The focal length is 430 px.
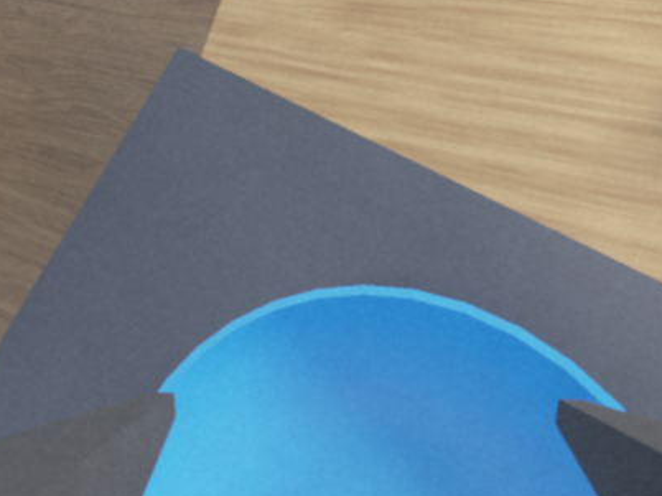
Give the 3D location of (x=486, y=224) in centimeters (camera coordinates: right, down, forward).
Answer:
(6.6, -1.0, 18.4)

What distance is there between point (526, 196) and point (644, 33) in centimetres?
8.2

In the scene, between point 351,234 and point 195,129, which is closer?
point 351,234

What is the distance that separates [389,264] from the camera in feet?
0.63

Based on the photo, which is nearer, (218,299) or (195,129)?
(218,299)

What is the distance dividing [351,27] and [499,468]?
0.21 metres

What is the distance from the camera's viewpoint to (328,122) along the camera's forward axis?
0.21m

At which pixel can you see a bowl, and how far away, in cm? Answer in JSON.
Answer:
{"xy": [372, 445], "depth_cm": 17.6}

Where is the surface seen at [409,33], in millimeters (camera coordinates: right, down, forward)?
(37, -102, 209)

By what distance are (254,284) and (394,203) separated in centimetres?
7.6

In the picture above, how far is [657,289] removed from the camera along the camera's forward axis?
0.16 meters

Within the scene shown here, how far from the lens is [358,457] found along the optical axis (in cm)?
17.7

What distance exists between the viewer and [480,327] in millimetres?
140

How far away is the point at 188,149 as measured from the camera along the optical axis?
229 mm

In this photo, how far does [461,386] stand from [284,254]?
0.10m

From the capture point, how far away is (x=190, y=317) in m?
0.21

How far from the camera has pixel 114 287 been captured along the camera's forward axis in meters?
0.23
